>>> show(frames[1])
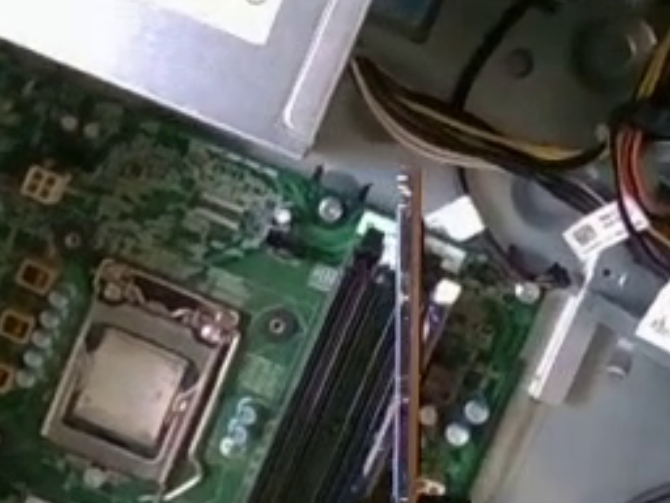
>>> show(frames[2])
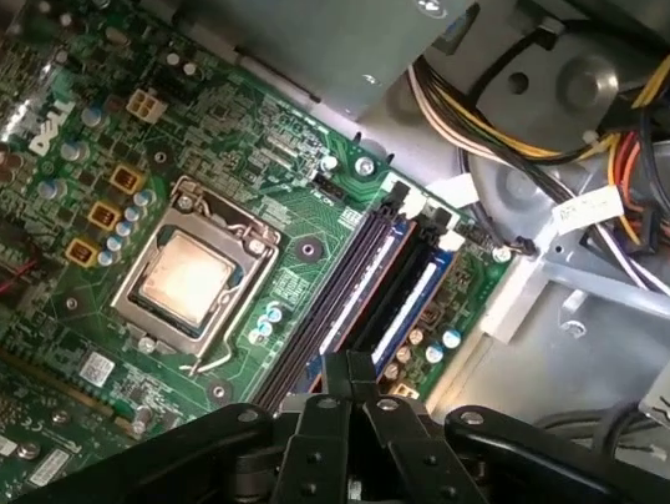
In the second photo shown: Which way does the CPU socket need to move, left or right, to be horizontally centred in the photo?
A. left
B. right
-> B.
